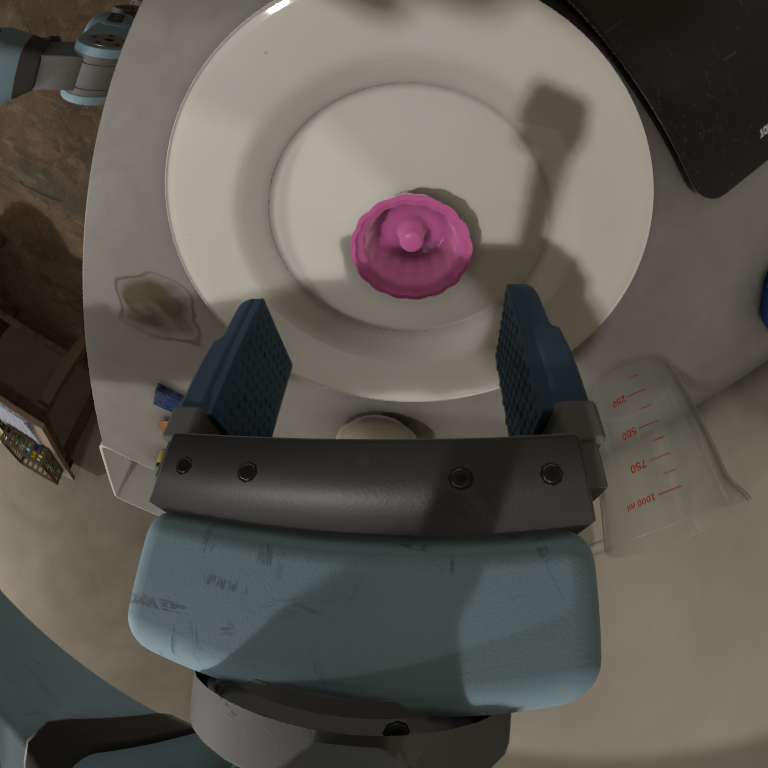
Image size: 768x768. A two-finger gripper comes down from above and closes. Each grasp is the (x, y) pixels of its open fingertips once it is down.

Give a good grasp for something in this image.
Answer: [[336, 233], [485, 235]]

